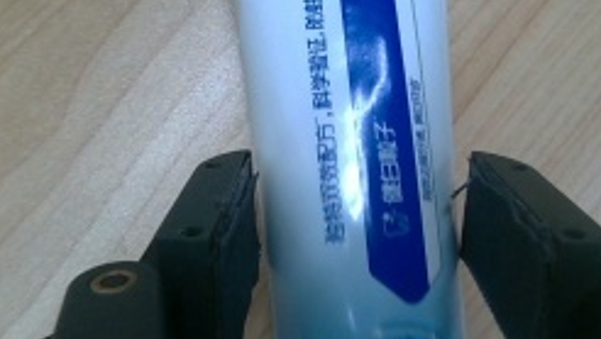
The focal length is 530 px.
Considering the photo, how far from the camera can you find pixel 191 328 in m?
0.076

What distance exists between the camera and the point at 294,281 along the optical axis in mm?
95

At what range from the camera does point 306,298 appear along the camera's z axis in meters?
0.094

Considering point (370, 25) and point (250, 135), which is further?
point (250, 135)

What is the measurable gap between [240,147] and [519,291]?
0.071m

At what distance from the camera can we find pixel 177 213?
0.273 ft

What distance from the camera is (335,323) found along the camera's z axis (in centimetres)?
9.1

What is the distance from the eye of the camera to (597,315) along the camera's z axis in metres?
0.073

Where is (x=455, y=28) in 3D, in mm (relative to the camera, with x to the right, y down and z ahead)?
(39, -35, 132)

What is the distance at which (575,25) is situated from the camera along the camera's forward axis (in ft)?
0.440

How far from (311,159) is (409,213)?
2.0cm

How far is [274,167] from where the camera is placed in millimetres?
99

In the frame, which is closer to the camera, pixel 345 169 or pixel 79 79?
pixel 345 169

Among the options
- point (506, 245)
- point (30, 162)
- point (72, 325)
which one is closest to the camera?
point (72, 325)

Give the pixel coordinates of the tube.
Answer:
(348, 93)

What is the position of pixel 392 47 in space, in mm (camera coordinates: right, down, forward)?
(17, -22, 96)

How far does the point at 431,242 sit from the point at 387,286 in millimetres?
11

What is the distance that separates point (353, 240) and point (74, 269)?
6.8 centimetres
